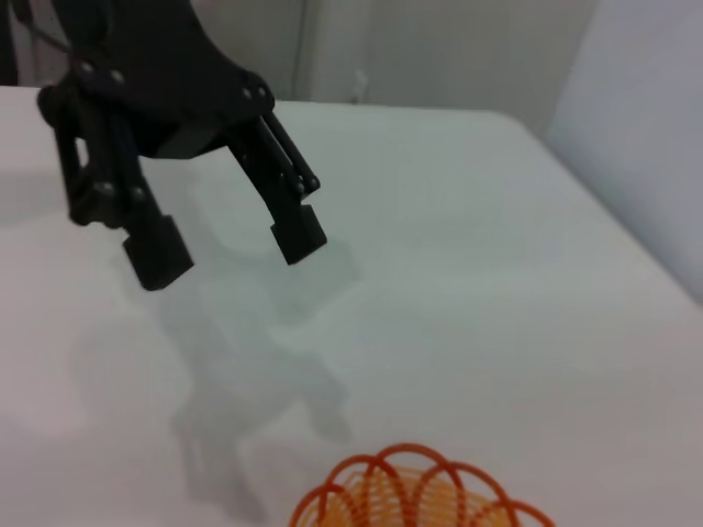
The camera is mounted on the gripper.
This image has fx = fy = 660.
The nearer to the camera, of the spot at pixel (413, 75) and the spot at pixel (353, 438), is the spot at pixel (353, 438).
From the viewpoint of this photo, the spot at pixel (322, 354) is 40 cm away.
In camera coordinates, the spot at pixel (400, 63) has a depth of 138 cm.
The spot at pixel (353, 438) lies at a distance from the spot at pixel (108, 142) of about 21 cm.
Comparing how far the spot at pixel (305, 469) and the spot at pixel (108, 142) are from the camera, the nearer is the spot at pixel (108, 142).
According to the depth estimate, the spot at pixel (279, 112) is 62 cm from the camera.
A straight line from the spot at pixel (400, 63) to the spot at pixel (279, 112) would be 82 cm long.
